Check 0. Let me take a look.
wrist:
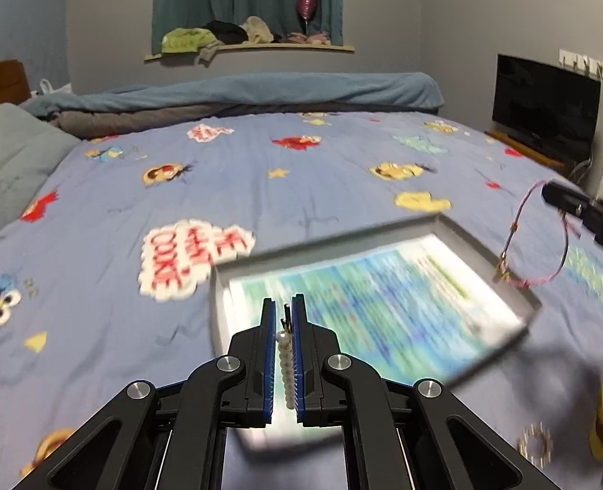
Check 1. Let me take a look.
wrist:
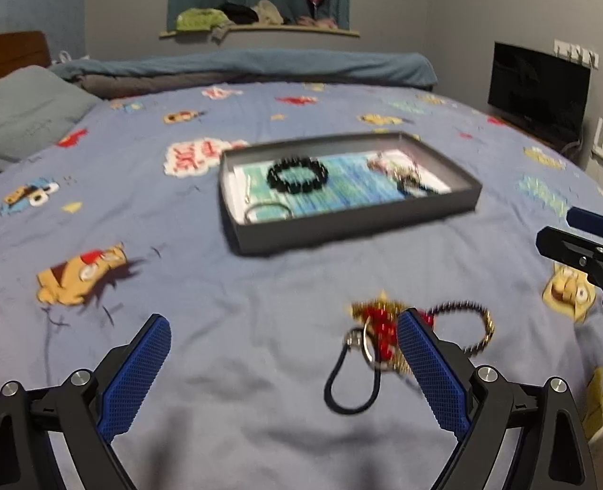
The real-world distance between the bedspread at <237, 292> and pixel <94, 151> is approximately 481mm.
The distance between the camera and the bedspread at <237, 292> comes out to 211mm.
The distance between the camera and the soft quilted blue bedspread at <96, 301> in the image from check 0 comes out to 264mm.
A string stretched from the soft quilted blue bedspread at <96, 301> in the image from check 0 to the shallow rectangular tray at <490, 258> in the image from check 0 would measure 451mm.
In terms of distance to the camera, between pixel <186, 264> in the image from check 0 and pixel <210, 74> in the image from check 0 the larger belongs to pixel <210, 74> in the image from check 0.
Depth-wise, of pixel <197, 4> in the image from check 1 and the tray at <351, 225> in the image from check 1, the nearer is the tray at <351, 225> in the image from check 1.
